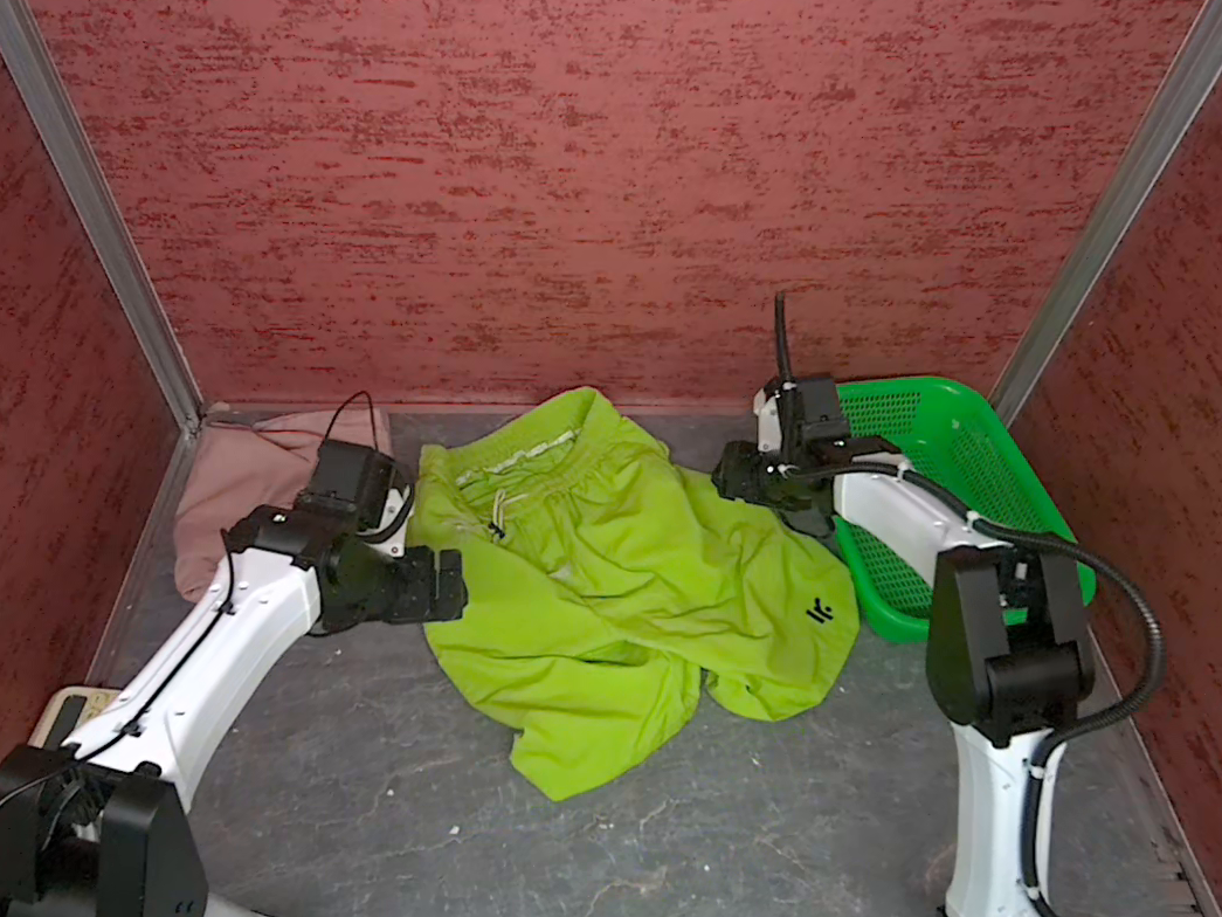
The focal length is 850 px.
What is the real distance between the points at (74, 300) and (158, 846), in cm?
78.0
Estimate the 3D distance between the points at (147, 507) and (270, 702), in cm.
40.4
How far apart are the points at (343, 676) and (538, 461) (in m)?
0.393
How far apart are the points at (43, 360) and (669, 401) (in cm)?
80.1
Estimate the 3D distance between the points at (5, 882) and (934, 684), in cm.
59.9
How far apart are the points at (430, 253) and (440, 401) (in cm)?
26.9
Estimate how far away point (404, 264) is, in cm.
107.4
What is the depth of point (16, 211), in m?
0.881
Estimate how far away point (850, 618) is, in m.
1.019
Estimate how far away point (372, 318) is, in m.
1.143
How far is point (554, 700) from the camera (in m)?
0.926
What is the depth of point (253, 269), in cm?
108.4
